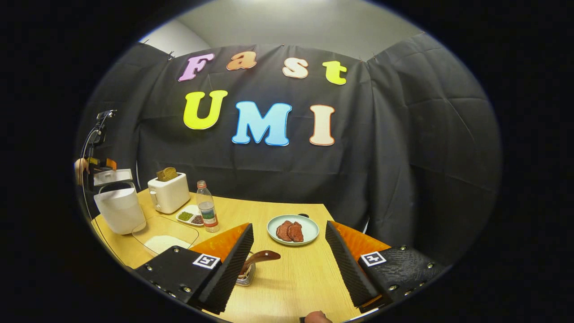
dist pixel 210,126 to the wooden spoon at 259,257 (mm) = 843
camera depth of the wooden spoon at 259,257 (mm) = 185
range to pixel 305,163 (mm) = 813
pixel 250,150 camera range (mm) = 795
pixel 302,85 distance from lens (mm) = 772
